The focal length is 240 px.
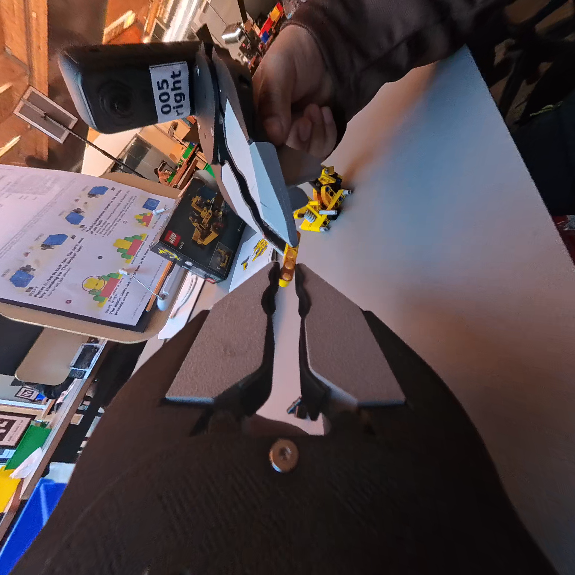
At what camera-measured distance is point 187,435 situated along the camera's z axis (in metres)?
0.056

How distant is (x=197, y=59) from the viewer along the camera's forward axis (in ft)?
0.551

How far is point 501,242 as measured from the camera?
13.4 centimetres

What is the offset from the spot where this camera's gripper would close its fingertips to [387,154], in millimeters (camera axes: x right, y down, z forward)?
(104, -122, 96)

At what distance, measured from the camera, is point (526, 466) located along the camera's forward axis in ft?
0.305

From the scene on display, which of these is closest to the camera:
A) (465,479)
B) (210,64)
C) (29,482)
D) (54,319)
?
(465,479)

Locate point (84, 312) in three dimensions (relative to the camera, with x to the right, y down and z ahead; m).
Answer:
(-0.304, 0.038, 0.362)

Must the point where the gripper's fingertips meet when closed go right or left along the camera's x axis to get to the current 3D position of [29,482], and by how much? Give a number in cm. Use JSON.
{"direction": "left", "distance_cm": 120.6}

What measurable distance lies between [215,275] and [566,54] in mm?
853

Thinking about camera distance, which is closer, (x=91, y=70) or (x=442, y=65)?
(x=91, y=70)

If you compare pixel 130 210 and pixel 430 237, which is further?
pixel 130 210

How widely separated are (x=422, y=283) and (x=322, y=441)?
138 mm

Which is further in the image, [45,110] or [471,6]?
[45,110]

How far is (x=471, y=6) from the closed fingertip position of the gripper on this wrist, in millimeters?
259

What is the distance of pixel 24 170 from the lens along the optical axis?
48.5 centimetres

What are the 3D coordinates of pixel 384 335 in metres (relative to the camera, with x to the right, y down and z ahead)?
(0.034, 0.017, 0.084)

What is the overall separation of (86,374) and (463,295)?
182.4cm

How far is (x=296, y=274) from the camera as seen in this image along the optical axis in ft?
0.401

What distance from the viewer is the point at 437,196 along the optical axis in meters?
0.179

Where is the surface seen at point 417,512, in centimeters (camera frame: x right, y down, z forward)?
(2.3, 4.0, 4.3)

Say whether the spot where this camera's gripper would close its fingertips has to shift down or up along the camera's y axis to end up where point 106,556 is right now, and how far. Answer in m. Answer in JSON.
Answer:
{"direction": "down", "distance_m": 0.058}

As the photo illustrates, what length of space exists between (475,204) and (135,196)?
55.9 cm

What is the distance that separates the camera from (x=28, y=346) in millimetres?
1228

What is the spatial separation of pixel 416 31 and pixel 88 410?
195.7 cm

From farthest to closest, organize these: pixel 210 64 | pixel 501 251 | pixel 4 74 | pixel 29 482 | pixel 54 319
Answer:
pixel 4 74, pixel 29 482, pixel 54 319, pixel 210 64, pixel 501 251

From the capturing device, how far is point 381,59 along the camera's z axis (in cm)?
20.4

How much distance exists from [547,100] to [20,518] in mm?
1146
